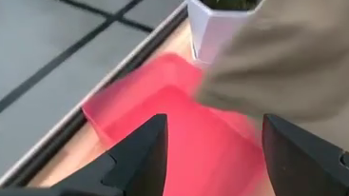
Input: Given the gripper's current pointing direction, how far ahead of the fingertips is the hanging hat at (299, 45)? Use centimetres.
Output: Approximately 11.0 cm.
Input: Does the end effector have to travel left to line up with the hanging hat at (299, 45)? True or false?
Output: False.
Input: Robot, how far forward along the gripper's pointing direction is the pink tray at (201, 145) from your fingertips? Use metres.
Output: Approximately 0.329 m.
